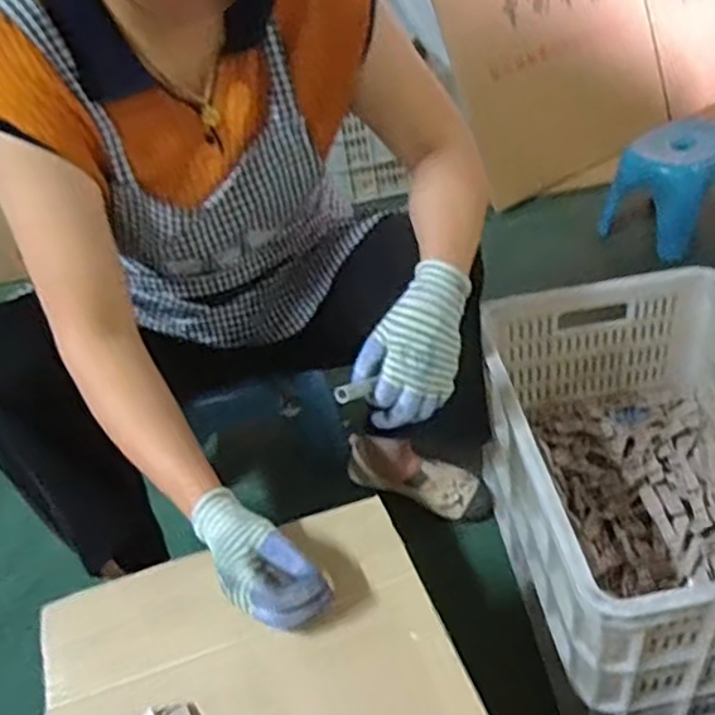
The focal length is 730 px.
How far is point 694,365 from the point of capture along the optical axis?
108.6 cm

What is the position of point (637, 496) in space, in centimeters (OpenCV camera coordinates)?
(39.4, 19.4, 96.7)

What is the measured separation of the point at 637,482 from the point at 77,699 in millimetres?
751

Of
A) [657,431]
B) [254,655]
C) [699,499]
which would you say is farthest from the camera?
[657,431]

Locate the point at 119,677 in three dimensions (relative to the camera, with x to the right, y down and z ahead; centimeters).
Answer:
(-21.1, 28.5, 63.3)

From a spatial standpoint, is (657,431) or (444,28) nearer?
(657,431)

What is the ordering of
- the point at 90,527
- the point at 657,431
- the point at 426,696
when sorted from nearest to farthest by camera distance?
the point at 426,696 < the point at 90,527 < the point at 657,431

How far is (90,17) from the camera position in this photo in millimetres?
746

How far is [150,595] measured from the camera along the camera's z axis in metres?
0.701

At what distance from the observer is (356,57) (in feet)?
2.742

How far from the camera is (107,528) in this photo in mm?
836

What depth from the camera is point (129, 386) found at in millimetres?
744

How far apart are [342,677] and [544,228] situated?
1.505 meters

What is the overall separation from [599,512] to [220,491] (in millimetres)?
519

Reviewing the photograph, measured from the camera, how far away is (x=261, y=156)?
858 millimetres

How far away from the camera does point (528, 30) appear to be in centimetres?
194.3

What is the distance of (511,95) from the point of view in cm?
193.3

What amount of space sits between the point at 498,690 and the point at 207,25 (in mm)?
795

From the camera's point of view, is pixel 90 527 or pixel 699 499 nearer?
pixel 90 527

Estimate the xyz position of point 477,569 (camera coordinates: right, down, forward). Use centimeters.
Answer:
(17.4, 30.8, 100.8)

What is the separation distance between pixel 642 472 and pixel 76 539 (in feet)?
2.452

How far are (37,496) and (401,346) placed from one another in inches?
16.61

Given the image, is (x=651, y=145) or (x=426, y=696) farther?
(x=651, y=145)
